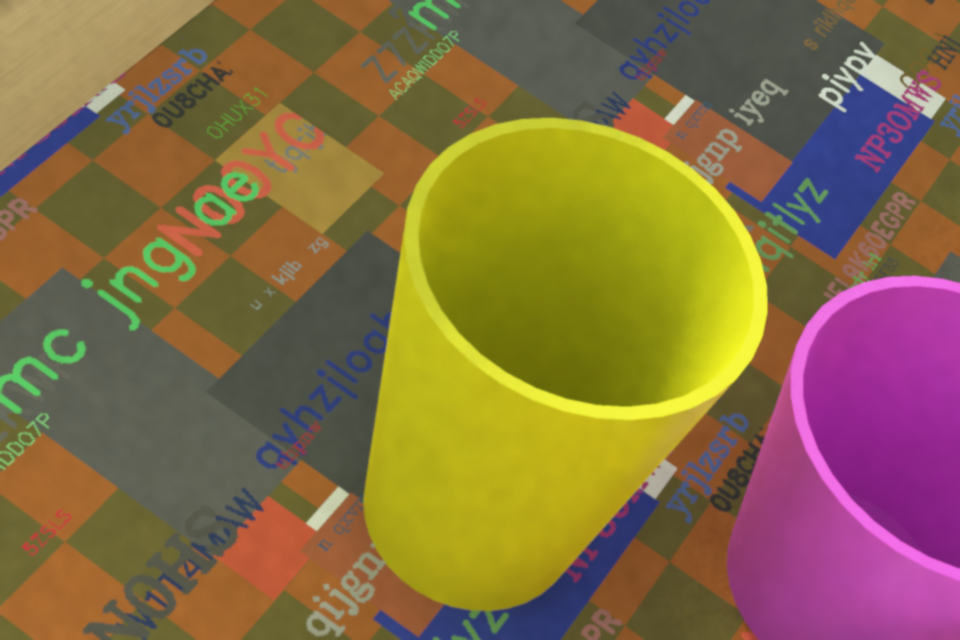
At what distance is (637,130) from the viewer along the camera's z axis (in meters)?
0.584

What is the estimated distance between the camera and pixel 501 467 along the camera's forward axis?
40.4 centimetres

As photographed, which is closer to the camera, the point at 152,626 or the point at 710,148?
the point at 152,626

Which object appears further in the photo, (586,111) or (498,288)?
(586,111)

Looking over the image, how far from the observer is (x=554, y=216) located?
1.458 ft

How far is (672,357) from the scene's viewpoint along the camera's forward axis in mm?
443

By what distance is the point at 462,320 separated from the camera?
465mm

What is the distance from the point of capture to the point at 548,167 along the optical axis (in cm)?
43.3

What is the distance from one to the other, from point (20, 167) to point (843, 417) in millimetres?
234

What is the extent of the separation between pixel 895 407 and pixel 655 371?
0.080m

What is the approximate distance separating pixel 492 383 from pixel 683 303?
0.247ft

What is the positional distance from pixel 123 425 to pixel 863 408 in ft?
0.629

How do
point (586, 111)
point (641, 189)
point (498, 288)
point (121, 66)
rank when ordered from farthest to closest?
point (121, 66), point (586, 111), point (498, 288), point (641, 189)

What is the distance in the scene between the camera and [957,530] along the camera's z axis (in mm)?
498

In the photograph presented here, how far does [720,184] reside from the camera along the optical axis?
22.79 inches

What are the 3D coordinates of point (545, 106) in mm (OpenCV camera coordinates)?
(20, -66, 580)

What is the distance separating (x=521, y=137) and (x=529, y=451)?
74 millimetres

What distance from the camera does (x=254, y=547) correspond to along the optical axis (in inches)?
18.36

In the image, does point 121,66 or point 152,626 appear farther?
point 121,66

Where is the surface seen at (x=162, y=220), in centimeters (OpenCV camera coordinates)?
(-8.8, -2.7, 51.9)

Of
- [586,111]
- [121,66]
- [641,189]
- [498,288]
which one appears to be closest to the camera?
[641,189]

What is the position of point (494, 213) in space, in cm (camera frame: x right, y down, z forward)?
(0.3, -2.5, 43.9)

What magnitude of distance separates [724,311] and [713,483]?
0.102 meters
